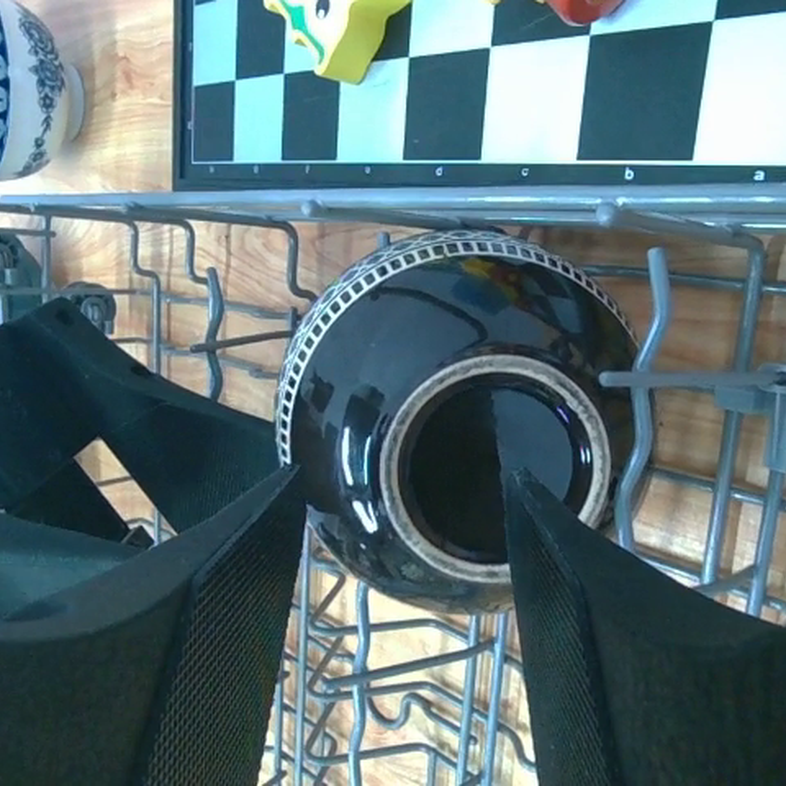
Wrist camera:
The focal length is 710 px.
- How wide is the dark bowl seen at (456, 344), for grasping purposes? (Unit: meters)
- about 0.089 m
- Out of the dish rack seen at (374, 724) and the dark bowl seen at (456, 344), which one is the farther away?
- the dish rack
